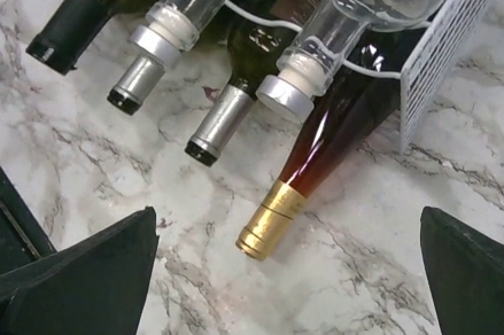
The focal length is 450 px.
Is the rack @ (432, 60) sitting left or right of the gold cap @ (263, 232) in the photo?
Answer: right
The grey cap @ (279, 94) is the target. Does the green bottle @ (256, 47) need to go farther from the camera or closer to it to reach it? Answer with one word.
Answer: closer
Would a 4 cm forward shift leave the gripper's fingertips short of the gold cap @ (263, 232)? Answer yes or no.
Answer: yes
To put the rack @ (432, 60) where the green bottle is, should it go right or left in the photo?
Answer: left
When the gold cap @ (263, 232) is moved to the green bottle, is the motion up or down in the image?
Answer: up
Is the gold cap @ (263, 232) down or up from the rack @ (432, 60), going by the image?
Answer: down
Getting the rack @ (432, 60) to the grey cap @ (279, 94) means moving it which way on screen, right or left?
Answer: left
